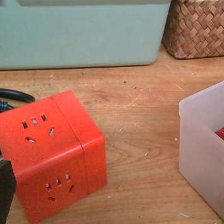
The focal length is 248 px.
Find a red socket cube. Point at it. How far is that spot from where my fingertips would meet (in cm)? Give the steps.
Where the fingertips would meet: at (132, 172), depth ≈ 9.5 cm
Red socket cube: at (50, 152), depth ≈ 14.6 cm
Ahead = object depth − fingertip depth = 14.6 − 9.5 = 5.1 cm
Right of the fingertips ≈ -4.8 cm
Down from the fingertips ≈ 0.6 cm
Distance = √(ahead² + right² + down²) = √(5.1² + (-4.8)² + 0.6²) = 7.0 cm
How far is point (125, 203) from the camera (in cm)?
18.2
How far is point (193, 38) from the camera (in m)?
0.32
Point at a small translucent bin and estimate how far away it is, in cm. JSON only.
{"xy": [208, 145], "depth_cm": 15.4}
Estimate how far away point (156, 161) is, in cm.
21.2
